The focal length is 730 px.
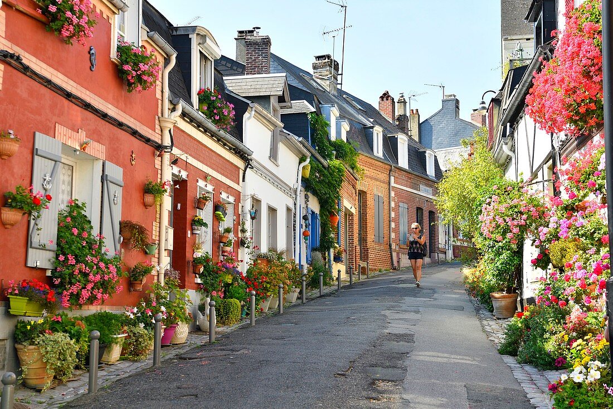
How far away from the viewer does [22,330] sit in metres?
7.38

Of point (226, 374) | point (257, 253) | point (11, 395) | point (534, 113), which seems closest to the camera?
point (11, 395)

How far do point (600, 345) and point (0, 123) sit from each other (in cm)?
618

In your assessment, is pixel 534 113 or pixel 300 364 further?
pixel 534 113

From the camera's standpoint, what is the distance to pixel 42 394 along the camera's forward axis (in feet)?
23.6

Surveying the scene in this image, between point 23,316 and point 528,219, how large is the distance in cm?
815

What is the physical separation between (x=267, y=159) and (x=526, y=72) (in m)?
6.77

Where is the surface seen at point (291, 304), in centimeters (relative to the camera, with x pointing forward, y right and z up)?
(1702, -36, -235)

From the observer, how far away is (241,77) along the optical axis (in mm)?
19047

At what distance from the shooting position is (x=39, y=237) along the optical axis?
789 cm

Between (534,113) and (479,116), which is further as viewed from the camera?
(479,116)

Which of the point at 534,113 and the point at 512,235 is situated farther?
the point at 512,235

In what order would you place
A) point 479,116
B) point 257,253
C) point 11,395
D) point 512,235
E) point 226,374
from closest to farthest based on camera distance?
1. point 11,395
2. point 226,374
3. point 512,235
4. point 257,253
5. point 479,116

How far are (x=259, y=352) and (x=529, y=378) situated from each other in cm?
334

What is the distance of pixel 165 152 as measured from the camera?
11.6 meters

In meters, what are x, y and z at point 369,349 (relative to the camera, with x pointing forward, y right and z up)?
(9.55, 0.83, -1.91)

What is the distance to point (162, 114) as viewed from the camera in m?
11.6

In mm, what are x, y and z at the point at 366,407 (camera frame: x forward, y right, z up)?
(6438, 536, -1799)

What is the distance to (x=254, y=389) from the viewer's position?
7.05 meters

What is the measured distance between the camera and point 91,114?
9.28 meters

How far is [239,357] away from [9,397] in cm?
393

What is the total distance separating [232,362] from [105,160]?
3.14 m

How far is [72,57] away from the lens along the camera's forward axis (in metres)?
8.82
